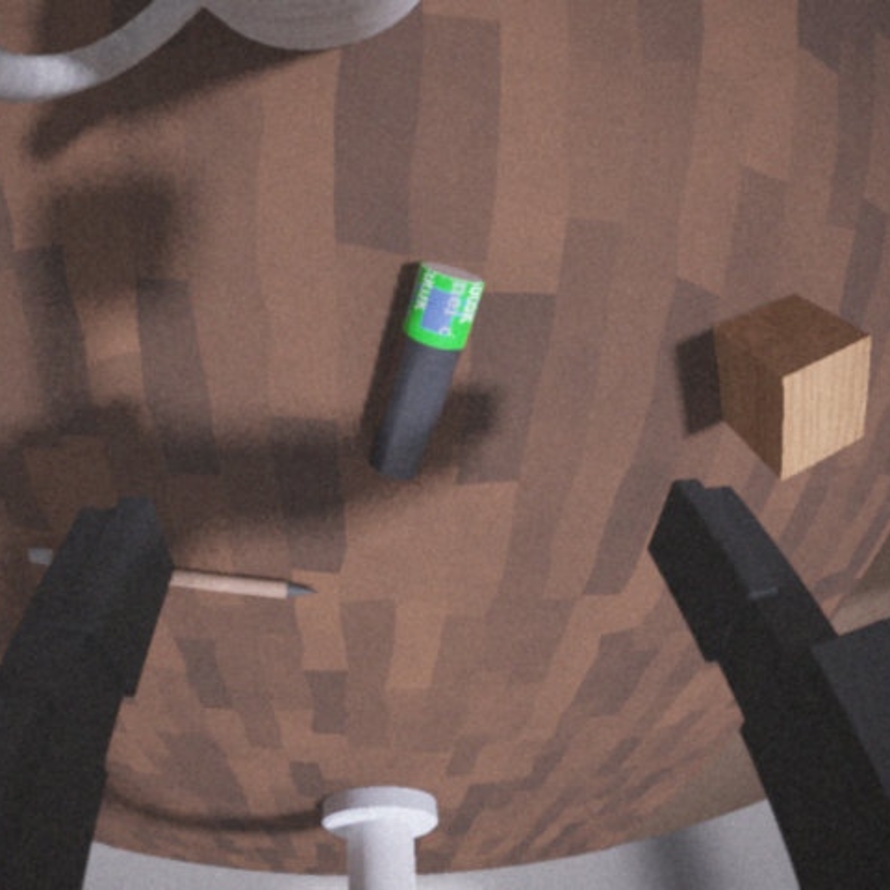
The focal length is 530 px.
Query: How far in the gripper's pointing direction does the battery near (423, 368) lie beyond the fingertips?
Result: about 58 millimetres
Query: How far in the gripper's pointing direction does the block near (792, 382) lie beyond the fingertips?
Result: about 34 millimetres
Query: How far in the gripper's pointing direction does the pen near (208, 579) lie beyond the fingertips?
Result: about 70 millimetres
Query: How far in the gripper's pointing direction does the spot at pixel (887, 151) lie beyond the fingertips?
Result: about 76 millimetres
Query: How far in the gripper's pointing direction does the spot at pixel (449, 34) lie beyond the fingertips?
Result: about 79 millimetres
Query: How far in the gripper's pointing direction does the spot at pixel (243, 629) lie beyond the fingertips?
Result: about 74 millimetres
